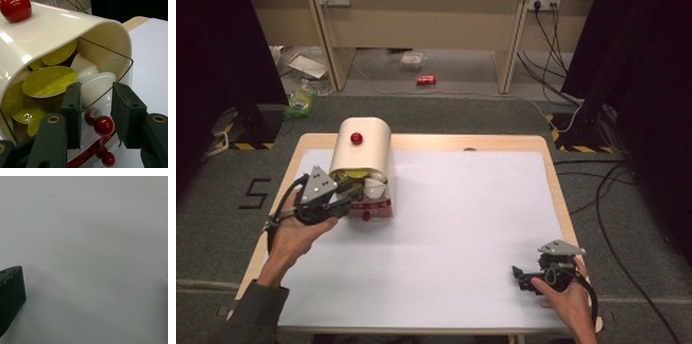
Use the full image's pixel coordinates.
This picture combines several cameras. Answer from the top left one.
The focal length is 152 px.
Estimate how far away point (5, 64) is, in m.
0.09
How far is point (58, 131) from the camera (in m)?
0.06
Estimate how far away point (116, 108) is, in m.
0.09
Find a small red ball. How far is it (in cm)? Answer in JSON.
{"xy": [103, 125], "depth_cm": 10.3}
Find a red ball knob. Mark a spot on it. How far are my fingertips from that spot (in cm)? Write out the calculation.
Where the fingertips would meet: at (98, 92), depth ≈ 11.2 cm
Red ball knob: at (15, 8), depth ≈ 12.3 cm
Forward = object depth - fingertip depth = 12.3 - 11.2 = 1.1 cm
Right of the fingertips ≈ -6.7 cm
Down from the fingertips ≈ -6.8 cm
Straight-line distance = √(forward² + right² + down²) = √(1.1² + (-6.7)² + (-6.8)²) = 9.6 cm
